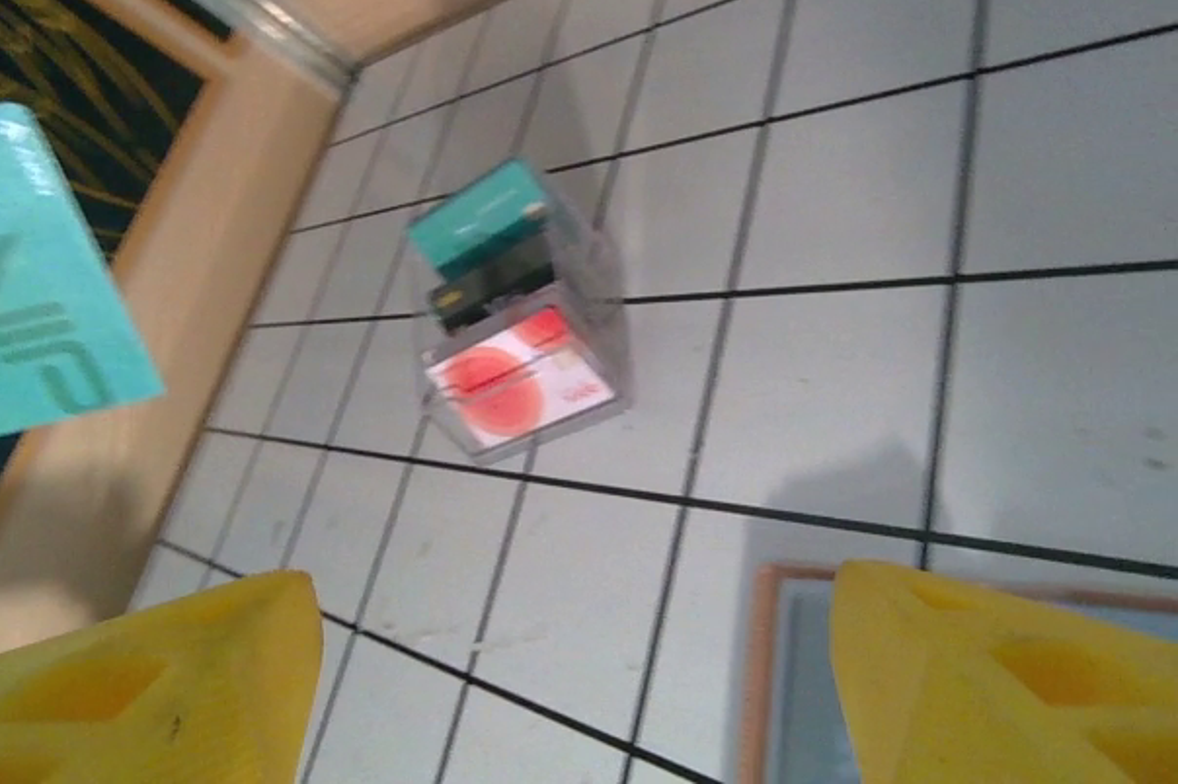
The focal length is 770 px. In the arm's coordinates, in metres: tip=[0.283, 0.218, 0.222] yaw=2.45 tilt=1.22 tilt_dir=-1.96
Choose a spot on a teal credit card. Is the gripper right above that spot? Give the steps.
Teal credit card: pixel (36, 344)
Going straight down, the gripper lands at: (1025, 773)
Offset right in the picture ~ -0.142 m
Offset up in the picture ~ 0.085 m
Picture right, in the arm's axes = (cos(yaw), sin(yaw)) = (cos(2.45), sin(2.45)) = (-0.770, 0.638)
Picture up, in the arm's axes = (-sin(yaw), cos(yaw)) = (-0.638, -0.770)
Move = offset right * picture right + offset up * picture up = -0.142 * (-0.770, 0.638) + 0.085 * (-0.638, -0.770) = (0.055, -0.156) m
Target = tip + move = (0.283, 0.218) + (0.055, -0.156) = (0.338, 0.062) m
Length of the move = sqrt(0.055**2 + (-0.156)**2) = 0.165 m
Lined up (within 0.02 m)? 0.165 >= 0.02, so no
